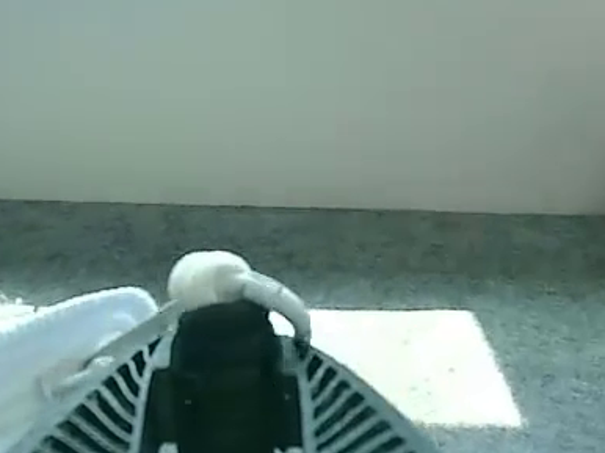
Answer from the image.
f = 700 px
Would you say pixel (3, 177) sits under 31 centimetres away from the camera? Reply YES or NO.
NO

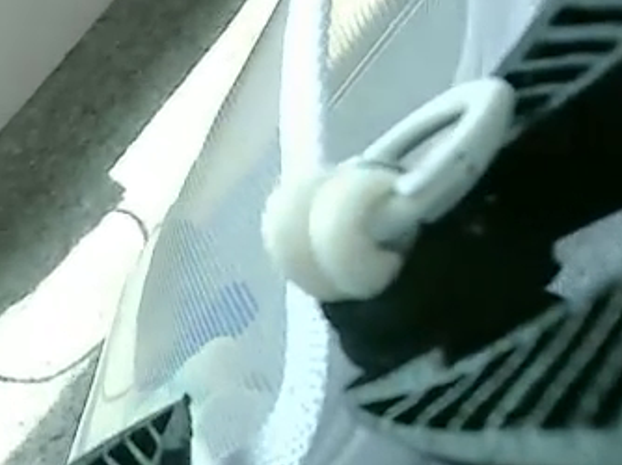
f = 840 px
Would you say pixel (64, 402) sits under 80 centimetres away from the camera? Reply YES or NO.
YES

